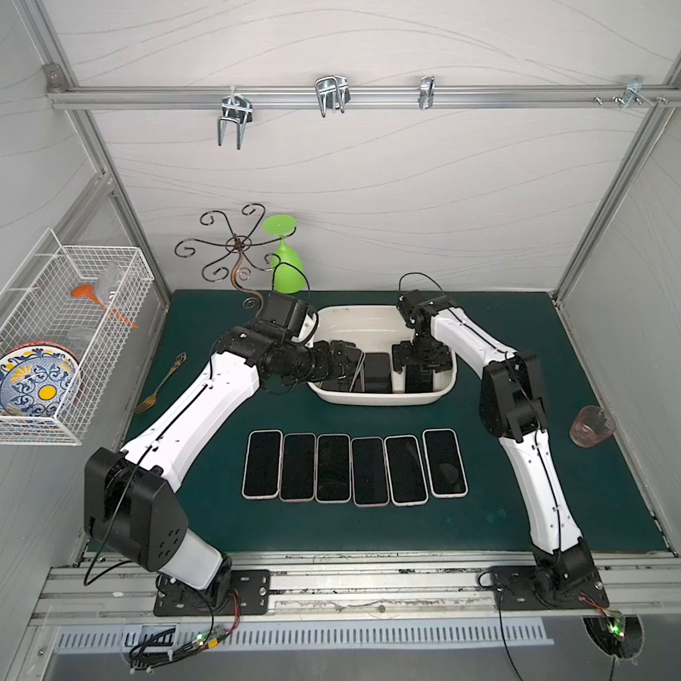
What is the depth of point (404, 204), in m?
1.040
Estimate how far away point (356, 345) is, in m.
1.113
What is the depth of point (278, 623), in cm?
72.1
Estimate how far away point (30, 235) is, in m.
0.735
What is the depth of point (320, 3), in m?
0.732
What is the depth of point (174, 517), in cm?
45.2
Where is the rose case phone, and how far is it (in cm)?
(299, 452), 92.0 cm
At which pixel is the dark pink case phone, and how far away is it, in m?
(442, 449), 0.934 m
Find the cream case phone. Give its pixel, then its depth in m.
(403, 459), 0.904 m
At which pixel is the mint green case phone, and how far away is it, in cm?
(332, 469), 89.0 cm
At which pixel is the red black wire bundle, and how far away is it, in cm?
(147, 652), 69.5 cm
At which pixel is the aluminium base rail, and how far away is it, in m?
(422, 588), 0.764 m
